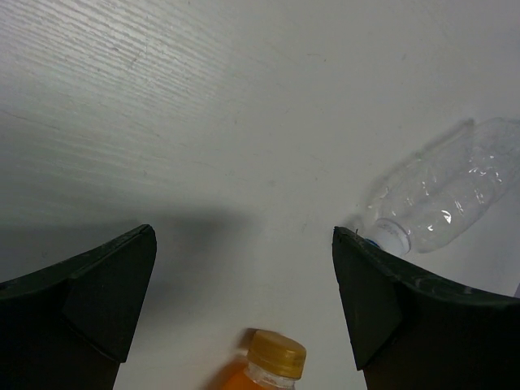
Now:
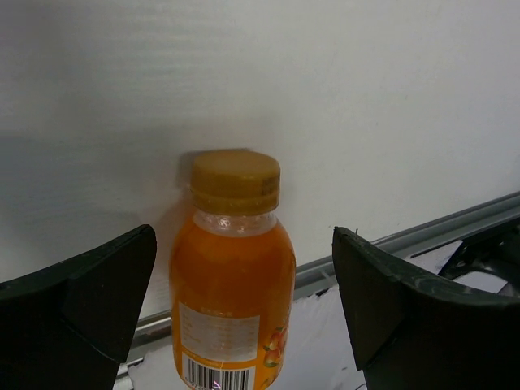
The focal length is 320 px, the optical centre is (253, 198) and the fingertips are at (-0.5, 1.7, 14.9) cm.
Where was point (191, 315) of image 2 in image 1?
out of view
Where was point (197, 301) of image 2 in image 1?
out of view
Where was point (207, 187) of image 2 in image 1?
[261, 348]
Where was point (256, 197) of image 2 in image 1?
[289, 366]
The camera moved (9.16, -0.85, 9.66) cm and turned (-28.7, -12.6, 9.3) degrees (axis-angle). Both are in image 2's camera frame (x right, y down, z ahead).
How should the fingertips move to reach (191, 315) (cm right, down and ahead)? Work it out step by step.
Match in image 1: out of view, so can't triangulate
Depth by eye ≈ 14.3 cm
Right of the camera = (x - centre x) × depth / focal length = (191 - 253) × 14.3 / 320 = -2.8 cm
Down from the camera = (y - centre y) × depth / focal length = (315 - 198) × 14.3 / 320 = 5.2 cm
From the fingertips = (right, down, depth) - fingertips = (-2.8, 5.2, 14.3) - (-0.5, 1.7, 14.9) = (-2.3, 3.5, -0.6) cm
Between the fingers? maybe
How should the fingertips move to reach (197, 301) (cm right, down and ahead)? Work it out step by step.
Match in image 1: out of view, so can't triangulate
Depth by eye ≈ 13.8 cm
Right of the camera = (x - centre x) × depth / focal length = (197 - 253) × 13.8 / 320 = -2.4 cm
Down from the camera = (y - centre y) × depth / focal length = (301 - 198) × 13.8 / 320 = 4.4 cm
From the fingertips = (right, down, depth) - fingertips = (-2.4, 4.4, 13.8) - (-0.5, 1.7, 14.9) = (-1.9, 2.7, -1.1) cm
Between the fingers? maybe
